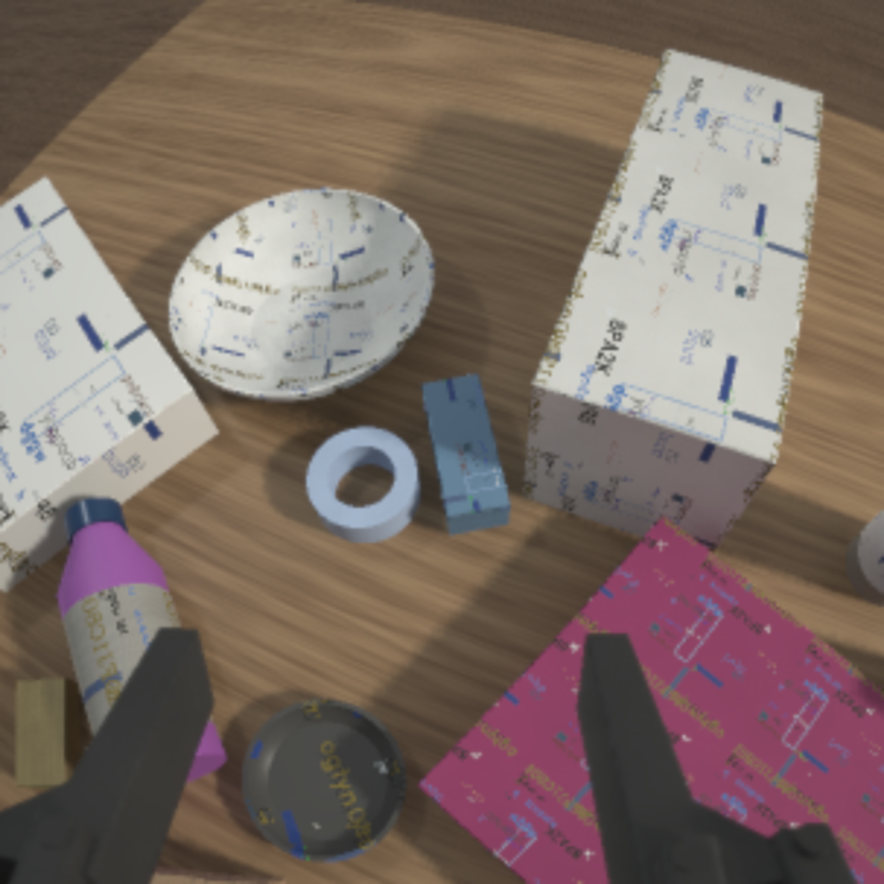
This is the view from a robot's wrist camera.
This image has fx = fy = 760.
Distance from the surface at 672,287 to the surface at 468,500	128mm
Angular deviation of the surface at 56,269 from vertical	90°
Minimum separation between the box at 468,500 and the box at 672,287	9mm
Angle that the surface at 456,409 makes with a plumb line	90°
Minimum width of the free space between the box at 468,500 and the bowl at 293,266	19mm
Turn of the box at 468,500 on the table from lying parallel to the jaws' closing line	80°
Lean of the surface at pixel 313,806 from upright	90°
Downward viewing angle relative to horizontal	61°
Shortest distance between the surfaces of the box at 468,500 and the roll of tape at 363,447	9mm
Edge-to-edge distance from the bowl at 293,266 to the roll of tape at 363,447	20mm
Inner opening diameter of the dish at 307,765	66mm
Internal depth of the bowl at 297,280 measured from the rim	36mm
